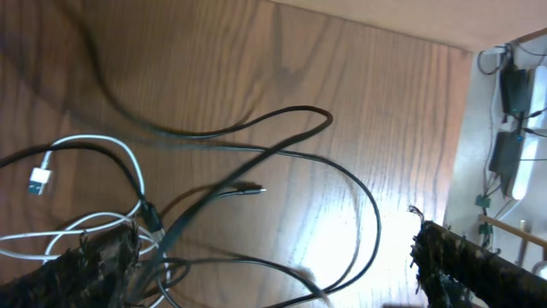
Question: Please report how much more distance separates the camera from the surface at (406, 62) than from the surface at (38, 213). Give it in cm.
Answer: 5.9 cm

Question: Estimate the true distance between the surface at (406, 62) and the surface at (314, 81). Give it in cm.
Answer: 12.4 cm

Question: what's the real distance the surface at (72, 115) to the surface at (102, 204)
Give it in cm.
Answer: 9.8 cm

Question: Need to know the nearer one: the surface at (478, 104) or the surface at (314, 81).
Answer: the surface at (314, 81)

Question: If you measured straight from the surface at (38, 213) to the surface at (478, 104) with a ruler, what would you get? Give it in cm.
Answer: 163.9 cm

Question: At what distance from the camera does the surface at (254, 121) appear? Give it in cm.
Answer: 31.9 cm

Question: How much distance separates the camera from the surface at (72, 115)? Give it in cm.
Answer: 28.7 cm

